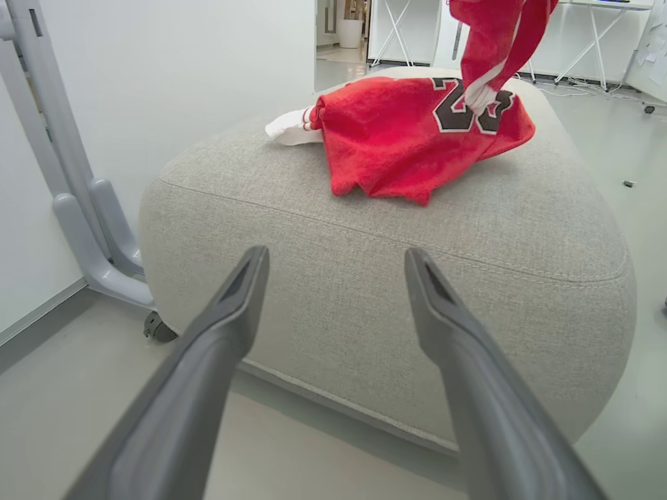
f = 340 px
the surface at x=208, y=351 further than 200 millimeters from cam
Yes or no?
No.
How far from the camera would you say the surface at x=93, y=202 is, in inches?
Estimated at 22.4 inches.
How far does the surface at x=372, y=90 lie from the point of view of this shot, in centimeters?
That's 31.3 centimeters.
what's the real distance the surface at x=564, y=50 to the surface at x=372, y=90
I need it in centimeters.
It's about 317.3 centimeters.
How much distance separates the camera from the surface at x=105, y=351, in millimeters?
I'd say 552 millimeters.
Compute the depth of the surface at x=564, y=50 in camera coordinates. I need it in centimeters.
That's 254.9 centimeters.
